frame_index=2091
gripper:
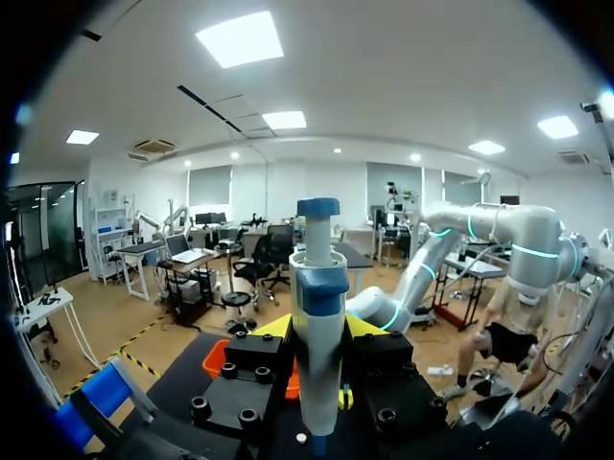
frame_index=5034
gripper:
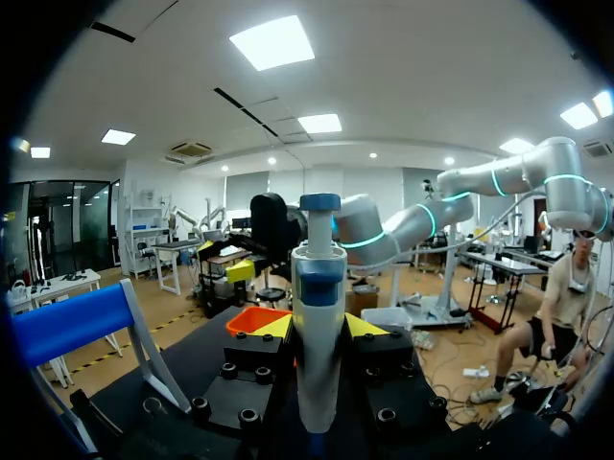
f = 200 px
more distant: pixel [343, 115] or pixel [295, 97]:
pixel [343, 115]
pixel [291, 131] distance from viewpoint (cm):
315
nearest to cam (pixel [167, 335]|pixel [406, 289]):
pixel [167, 335]
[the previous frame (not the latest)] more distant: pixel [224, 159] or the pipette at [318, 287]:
pixel [224, 159]
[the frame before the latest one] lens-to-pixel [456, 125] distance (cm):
213
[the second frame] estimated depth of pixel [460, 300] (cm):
239
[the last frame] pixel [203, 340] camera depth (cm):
50
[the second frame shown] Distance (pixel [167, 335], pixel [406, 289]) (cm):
332
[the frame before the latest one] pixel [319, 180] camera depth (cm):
502
